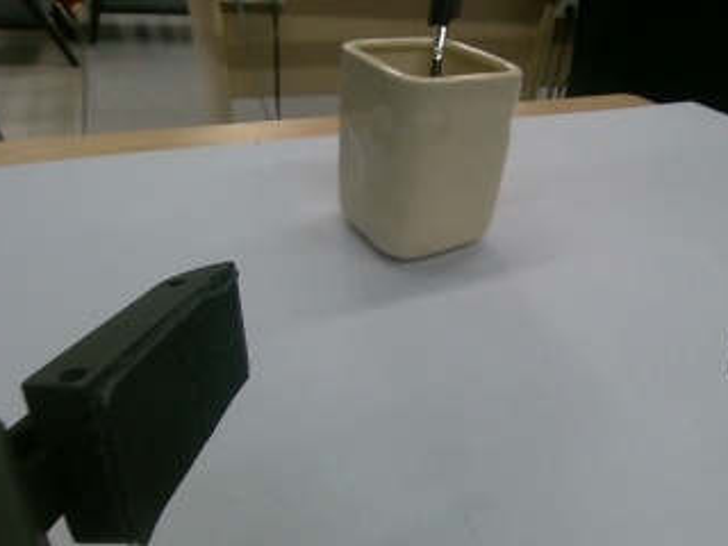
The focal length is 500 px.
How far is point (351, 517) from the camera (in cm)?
17.0
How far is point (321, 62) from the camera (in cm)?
157.1
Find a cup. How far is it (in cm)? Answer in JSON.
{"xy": [424, 126], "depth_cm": 23.9}
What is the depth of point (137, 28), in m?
3.36
